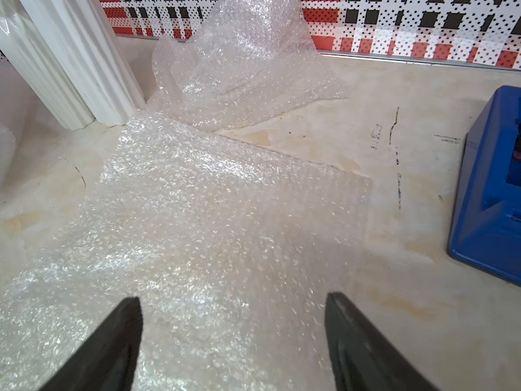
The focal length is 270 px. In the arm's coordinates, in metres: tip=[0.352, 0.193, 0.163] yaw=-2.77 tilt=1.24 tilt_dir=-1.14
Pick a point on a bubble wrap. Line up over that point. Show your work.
Bubble wrap: at (217, 228)
Going straight down, the gripper lands at: (262, 385)
Error right in the picture ≈ -0.038 m
Error up in the picture ≈ 0.124 m
Picture right, in the arm's axes = (cos(yaw), sin(yaw)) = (cos(-2.77), sin(-2.77)) = (-0.932, -0.363)
Picture up, in the arm's axes = (-sin(yaw), cos(yaw)) = (0.363, -0.932)
Move = error right × picture right + error up × picture up = -0.038 × (-0.932, -0.363) + 0.124 × (0.363, -0.932) = (0.080, -0.102) m
Target = tip + move = (0.352, 0.193) + (0.080, -0.102) = (0.432, 0.091) m
Length of the move = √(0.080² + (-0.102)²) = 0.130 m
Lined up to begin with (within 0.02 m)? 0.130 ≥ 0.02, so no
